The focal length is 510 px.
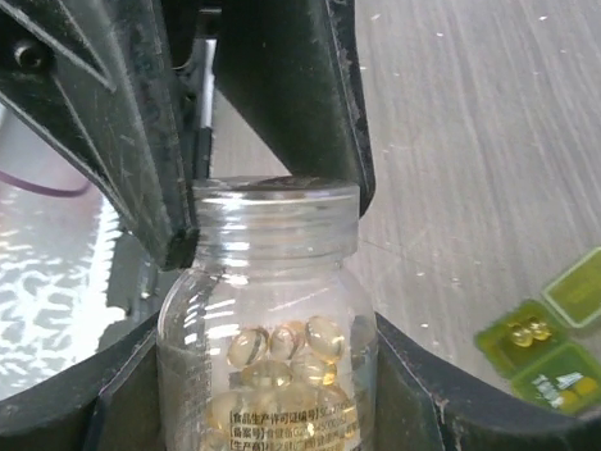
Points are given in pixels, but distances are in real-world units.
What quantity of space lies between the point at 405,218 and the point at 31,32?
0.892ft

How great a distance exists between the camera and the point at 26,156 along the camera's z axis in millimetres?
627

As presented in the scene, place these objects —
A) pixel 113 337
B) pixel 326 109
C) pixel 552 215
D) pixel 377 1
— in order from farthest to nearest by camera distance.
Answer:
pixel 377 1
pixel 113 337
pixel 552 215
pixel 326 109

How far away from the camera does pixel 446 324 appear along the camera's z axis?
0.307 metres

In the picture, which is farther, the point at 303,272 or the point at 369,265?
the point at 369,265

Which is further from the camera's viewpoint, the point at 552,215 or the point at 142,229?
the point at 552,215

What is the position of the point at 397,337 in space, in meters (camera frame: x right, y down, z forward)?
(0.022, 0.026, 0.114)

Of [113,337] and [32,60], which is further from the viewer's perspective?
[113,337]

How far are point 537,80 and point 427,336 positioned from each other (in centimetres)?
19.3

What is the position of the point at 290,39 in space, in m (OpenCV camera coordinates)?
(-0.002, -0.043, 0.120)

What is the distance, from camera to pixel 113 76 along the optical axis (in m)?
0.094

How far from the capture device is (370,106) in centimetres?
41.2

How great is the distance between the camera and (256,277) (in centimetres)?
10.0

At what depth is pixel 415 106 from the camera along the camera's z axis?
15.45 inches

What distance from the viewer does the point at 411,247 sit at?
340 mm

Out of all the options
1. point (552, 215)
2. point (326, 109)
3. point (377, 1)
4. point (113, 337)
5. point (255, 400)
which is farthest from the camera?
point (377, 1)

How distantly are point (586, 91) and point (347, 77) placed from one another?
28.5 centimetres

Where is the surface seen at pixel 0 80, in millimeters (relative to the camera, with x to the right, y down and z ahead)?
(-74, -36, 123)

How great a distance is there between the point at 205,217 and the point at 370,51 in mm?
377

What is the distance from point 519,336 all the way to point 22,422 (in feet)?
0.847

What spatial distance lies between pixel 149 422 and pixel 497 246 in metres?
0.262

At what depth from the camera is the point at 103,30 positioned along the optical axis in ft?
0.305

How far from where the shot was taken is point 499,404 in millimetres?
76
